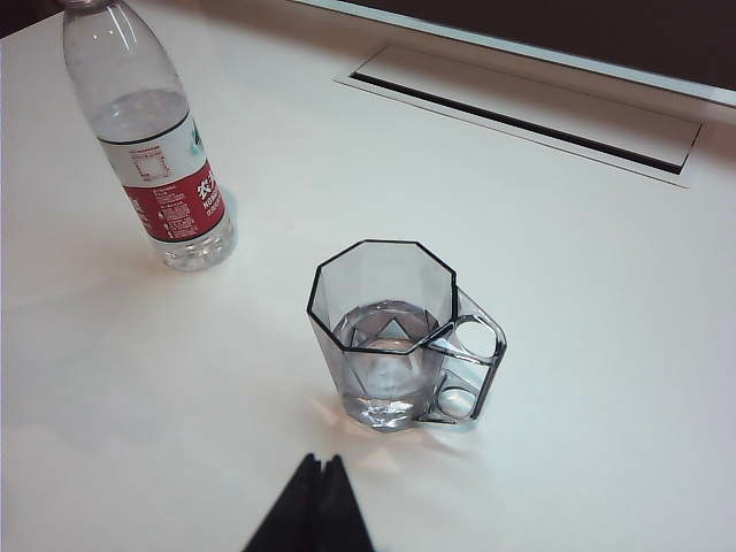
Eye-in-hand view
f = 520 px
1. what depth is the mug at (x=390, y=335) at
Measure in millimeters.
343 mm
2. Which is farther out, the spot at pixel (x=646, y=29) or the bottle at (x=150, y=139)?
the spot at pixel (x=646, y=29)
3. Camera-to-spot at pixel (x=677, y=319) range? Measure in millimeters.
378 mm
4. Which of these two is further from the camera: the spot at pixel (x=630, y=377), the spot at pixel (x=349, y=142)?
the spot at pixel (x=349, y=142)
5. How far is the spot at pixel (x=534, y=452) away from the mug at (x=390, y=335)? Measure in millimeters.
112 mm
